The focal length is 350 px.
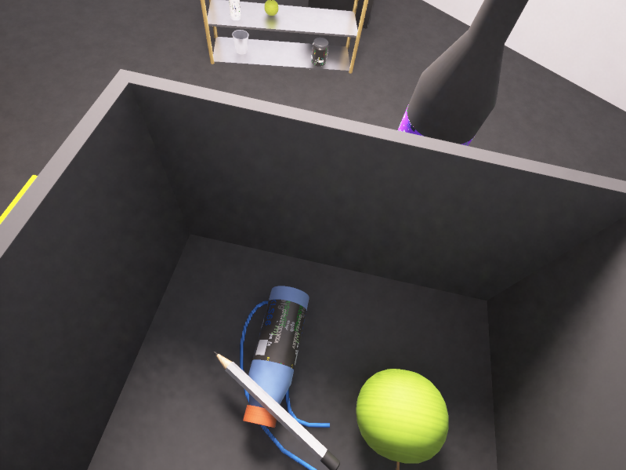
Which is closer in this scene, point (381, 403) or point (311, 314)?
point (381, 403)

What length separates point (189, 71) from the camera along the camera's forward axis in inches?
74.48

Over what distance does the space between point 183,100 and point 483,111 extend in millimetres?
258

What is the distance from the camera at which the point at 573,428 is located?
26.6 cm

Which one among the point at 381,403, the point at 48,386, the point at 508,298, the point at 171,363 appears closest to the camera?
the point at 48,386

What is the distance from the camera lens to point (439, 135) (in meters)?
0.34

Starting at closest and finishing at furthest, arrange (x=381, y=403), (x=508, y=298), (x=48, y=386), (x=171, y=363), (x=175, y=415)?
(x=48, y=386), (x=381, y=403), (x=175, y=415), (x=171, y=363), (x=508, y=298)

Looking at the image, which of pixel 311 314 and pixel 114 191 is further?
pixel 311 314

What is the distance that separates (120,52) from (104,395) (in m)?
2.14

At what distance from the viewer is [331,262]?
425mm

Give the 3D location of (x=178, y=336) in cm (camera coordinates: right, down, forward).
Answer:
(-14.4, 10.8, 37.3)

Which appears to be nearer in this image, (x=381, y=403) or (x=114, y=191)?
(x=114, y=191)

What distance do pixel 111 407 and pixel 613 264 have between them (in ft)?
1.46

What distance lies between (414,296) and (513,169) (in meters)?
0.22

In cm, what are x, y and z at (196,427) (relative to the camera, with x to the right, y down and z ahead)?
(-11.2, 18.4, 33.4)

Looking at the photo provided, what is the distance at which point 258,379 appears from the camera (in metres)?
0.32

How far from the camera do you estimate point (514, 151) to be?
6.063 ft

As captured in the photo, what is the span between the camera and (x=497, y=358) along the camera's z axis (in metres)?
0.38

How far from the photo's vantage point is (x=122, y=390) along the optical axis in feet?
1.12

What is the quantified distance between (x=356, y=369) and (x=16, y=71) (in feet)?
7.49

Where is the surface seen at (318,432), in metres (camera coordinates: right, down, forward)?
(0.005, 0.194, 0.343)

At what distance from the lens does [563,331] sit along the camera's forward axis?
0.30 m

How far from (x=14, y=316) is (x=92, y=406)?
0.14m
